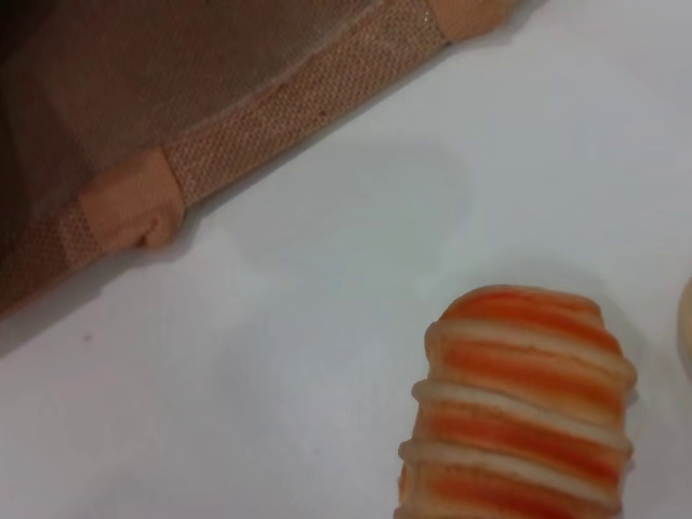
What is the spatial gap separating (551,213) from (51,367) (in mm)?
197

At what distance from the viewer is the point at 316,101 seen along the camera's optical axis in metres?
0.26

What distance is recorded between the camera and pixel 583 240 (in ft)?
0.74

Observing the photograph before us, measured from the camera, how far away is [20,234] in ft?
0.88

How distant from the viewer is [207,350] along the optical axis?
0.800ft

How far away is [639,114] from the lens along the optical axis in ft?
0.78

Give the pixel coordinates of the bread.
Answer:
(519, 423)

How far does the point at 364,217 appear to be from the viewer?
24.5cm

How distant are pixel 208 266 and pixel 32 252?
0.236ft

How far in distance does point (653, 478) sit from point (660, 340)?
0.04 m

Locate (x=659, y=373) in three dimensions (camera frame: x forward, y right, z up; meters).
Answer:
(0.208, 0.096, -0.035)

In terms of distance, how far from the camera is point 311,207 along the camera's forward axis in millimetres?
252

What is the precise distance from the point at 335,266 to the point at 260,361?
0.146ft

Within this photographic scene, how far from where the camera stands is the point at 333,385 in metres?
0.23

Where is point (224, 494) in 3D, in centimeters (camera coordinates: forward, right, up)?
(22.6, -4.4, -8.0)
